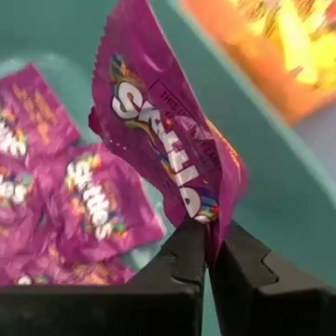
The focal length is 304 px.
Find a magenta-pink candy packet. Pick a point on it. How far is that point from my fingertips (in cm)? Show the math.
Where the fingertips would meet: pixel (210, 221), depth ~ 10.9 cm
Magenta-pink candy packet: pixel (164, 140), depth ~ 9.3 cm
Forward = object depth - fingertip depth = 9.3 - 10.9 = -1.6 cm
Right of the fingertips ~ -1.6 cm
Down from the fingertips ~ -2.7 cm
Straight-line distance = sqrt(forward**2 + right**2 + down**2) = sqrt((-1.6)**2 + (-1.6)**2 + (-2.7)**2) = 3.5 cm
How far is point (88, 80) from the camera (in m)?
0.243
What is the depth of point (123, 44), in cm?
8.7
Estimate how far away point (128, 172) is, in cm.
21.7
